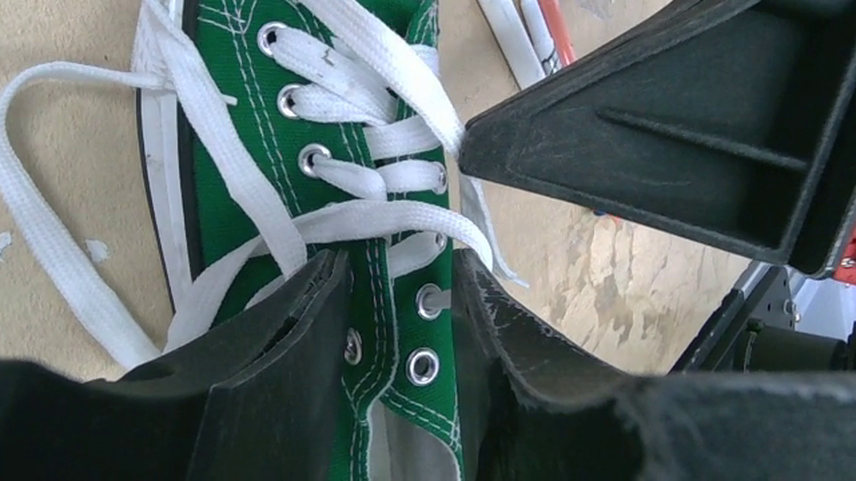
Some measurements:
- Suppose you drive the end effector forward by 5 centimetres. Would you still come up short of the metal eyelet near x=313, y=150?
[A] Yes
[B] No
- [B]
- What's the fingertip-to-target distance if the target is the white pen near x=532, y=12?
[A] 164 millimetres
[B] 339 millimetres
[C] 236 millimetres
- [A]
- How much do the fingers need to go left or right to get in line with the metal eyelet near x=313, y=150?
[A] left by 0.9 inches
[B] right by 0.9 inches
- [A]
